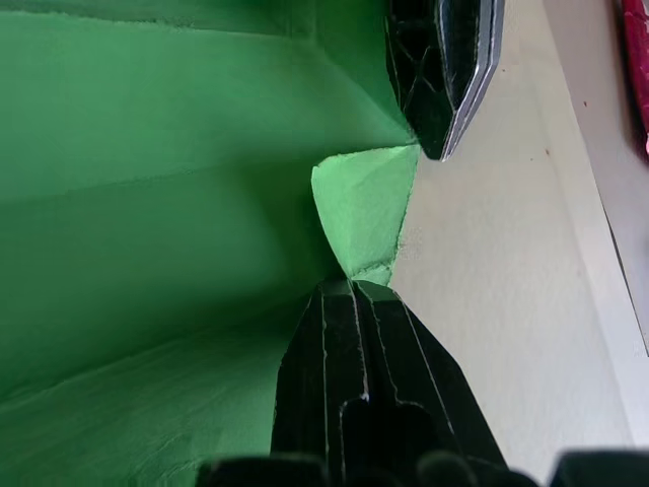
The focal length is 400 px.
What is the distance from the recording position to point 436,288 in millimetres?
126

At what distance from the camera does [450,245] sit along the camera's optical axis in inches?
5.25

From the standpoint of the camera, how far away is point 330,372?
64 mm

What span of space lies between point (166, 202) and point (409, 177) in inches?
2.94

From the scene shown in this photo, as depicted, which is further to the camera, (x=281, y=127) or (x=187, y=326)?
(x=281, y=127)

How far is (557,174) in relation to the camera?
0.601 feet

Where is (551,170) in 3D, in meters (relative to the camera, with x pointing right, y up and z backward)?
(0.104, 0.032, -0.181)

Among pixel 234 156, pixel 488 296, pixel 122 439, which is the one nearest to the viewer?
pixel 122 439

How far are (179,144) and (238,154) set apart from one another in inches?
0.56

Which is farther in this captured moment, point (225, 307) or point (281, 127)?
point (281, 127)

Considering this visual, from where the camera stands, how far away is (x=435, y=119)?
0.11 meters

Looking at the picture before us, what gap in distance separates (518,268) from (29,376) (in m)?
0.15

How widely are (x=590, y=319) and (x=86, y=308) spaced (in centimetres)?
19.3

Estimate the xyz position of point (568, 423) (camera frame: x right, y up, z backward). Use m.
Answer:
(0.093, -0.070, -0.150)

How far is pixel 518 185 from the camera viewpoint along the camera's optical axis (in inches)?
6.47

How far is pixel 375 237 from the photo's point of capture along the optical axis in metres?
0.11

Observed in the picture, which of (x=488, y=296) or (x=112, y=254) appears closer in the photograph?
(x=112, y=254)

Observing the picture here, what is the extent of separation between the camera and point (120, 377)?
74mm

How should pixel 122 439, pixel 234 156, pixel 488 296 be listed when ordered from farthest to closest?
pixel 488 296
pixel 234 156
pixel 122 439

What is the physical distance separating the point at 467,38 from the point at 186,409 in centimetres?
10.9

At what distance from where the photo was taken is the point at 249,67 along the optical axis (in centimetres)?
10.8

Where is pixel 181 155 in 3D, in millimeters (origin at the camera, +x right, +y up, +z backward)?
(-33, 20, -92)
